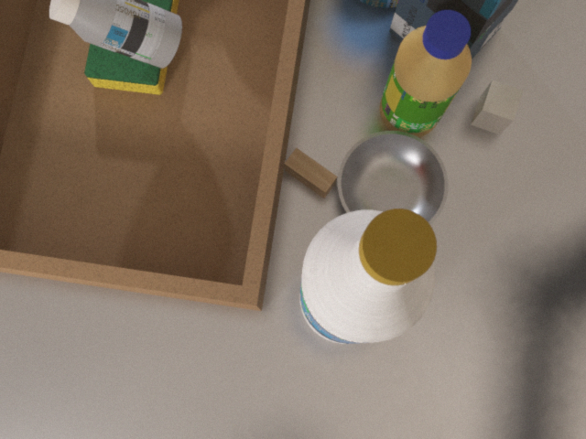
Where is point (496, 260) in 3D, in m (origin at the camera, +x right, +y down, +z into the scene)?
(0.173, 0.035, 0.571)

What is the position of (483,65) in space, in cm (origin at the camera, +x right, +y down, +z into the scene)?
(17.2, -13.9, 60.4)

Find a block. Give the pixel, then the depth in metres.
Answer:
(310, 173), 0.562 metres

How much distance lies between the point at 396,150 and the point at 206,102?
0.567 feet

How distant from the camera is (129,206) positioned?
57.8cm

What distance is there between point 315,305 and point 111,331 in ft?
0.830

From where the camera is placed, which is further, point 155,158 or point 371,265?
point 155,158

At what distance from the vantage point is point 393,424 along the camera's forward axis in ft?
1.791

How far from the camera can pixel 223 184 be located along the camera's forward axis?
581 mm

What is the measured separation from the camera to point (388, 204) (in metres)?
0.576

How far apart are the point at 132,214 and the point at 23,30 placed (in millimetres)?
193

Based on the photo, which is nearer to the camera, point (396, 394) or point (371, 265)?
point (371, 265)

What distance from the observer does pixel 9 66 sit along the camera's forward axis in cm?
58.0

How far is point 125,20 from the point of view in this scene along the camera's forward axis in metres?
0.512

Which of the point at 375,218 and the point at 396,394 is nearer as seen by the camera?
the point at 375,218

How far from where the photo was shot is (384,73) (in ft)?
1.977

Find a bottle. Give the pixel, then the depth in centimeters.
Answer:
(368, 275), 29.0 centimeters

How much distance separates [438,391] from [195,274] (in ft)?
0.733

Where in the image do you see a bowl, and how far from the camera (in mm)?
(393, 176), 581 mm

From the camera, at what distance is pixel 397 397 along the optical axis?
55.0 cm
